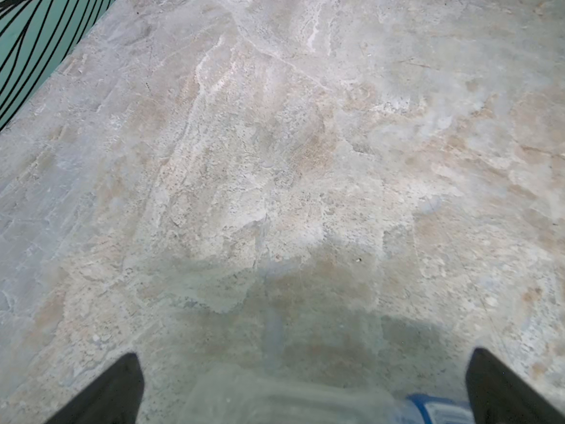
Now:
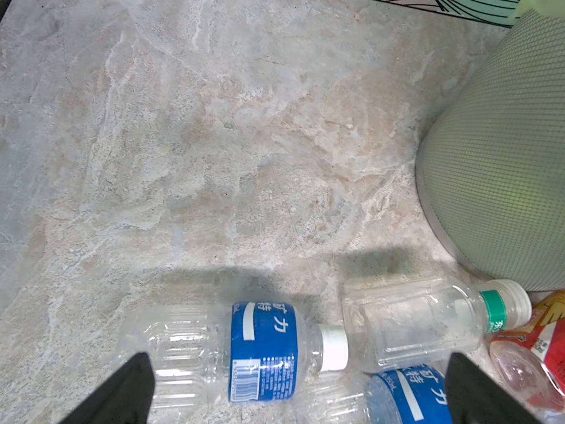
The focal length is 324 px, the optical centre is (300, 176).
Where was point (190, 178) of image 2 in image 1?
[300, 228]
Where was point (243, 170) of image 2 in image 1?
[388, 220]
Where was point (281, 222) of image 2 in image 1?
[470, 326]
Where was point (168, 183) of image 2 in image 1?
[264, 232]
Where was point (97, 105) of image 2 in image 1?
[177, 115]
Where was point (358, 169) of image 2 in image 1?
out of view
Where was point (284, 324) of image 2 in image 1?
out of view
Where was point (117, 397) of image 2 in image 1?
on the gripper
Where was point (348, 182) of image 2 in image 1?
out of view
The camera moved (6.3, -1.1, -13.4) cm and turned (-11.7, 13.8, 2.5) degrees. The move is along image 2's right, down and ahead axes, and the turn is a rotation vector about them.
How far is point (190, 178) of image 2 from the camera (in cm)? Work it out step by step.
In image 1: (300, 228)
Lens distortion: small
Corrected for the turn = (300, 228) rotated by (11.7, -13.8, -2.5) degrees = (222, 163)
Parallax in x = 222 − 190 = 32 px
Pixels from centre = 222 − 300 = -78 px
Depth = (focal length × move right − pixels from centre × move ahead) / parallax = (324 × 6.3 − (-78) × (-13.4)) / 32 = (2041.2 − 1045.2) / 32 = 996 / 32 = 31.1 cm
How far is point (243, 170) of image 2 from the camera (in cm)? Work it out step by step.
In image 1: (388, 220)
Lens distortion: small
Corrected for the turn = (388, 220) rotated by (11.7, -13.8, -2.5) degrees = (308, 151)
Parallax in x = 308 − 243 = 65 px
Pixels from centre = 308 − 300 = 8 px
Depth = (focal length × move right − pixels from centre × move ahead) / parallax = (324 × 6.3 − 8 × (-13.4)) / 65 = (2041.2 − (-107.2)) / 65 = 2148.4 / 65 = 33.1 cm
